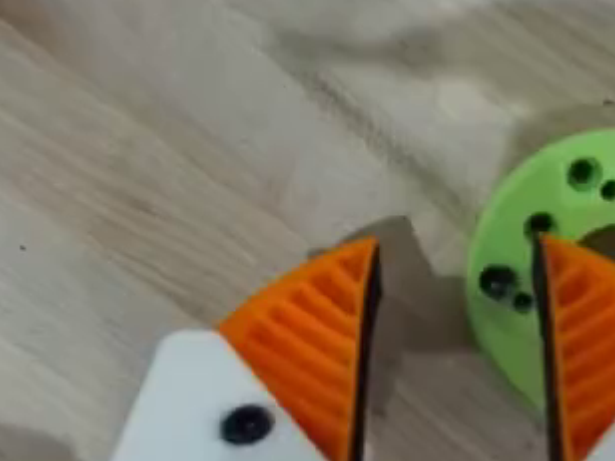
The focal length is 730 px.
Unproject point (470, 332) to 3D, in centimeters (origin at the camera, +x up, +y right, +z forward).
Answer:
(-3.2, 5.1, 22.5)

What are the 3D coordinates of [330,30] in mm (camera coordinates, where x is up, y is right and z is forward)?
(60, 7, 222)

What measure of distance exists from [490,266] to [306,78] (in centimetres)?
8.0

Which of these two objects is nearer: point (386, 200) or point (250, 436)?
point (250, 436)

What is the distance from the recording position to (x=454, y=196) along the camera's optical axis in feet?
0.721

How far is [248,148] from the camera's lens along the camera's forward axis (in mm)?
235

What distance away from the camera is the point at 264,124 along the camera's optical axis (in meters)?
0.232

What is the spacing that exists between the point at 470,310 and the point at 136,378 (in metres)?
0.118

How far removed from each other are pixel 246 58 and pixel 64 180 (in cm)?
7.2

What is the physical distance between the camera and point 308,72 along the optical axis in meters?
0.226

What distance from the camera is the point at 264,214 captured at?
0.776ft

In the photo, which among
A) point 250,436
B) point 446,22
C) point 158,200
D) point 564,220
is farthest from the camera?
point 158,200

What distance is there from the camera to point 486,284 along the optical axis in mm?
206

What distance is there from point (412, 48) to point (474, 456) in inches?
5.14

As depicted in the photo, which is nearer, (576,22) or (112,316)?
(576,22)

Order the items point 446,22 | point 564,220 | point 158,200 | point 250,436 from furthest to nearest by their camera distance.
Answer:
point 158,200, point 446,22, point 564,220, point 250,436

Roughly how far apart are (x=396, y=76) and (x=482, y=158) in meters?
0.036

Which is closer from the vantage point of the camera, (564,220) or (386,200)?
(564,220)

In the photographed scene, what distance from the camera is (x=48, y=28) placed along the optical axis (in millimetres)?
246

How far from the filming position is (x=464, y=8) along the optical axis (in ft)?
0.692

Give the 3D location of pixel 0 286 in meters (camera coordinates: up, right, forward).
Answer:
(-0.019, -0.100, 0.265)

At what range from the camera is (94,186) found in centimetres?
25.0
